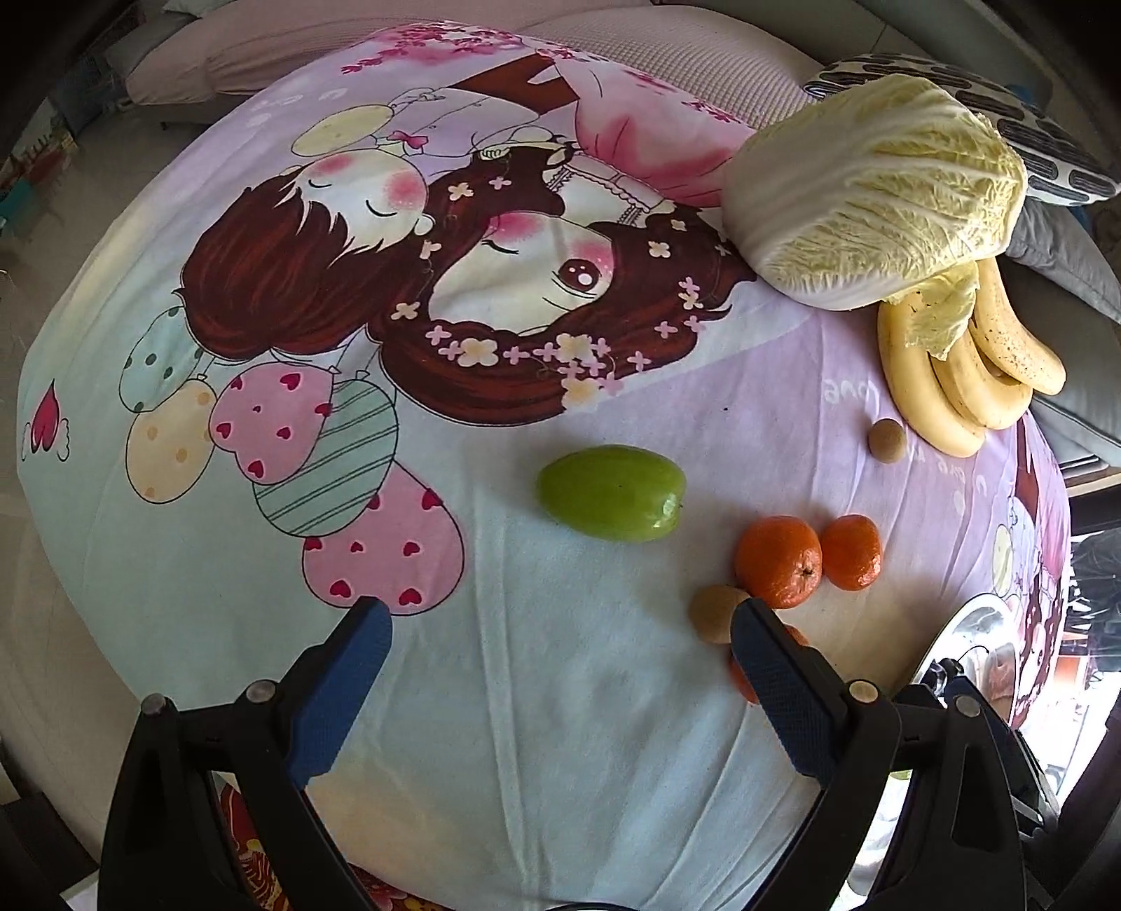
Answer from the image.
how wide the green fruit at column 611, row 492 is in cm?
approx. 3.4 cm
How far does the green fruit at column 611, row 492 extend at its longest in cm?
approx. 5.3 cm
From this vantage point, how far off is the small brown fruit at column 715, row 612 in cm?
approx. 15.6 cm
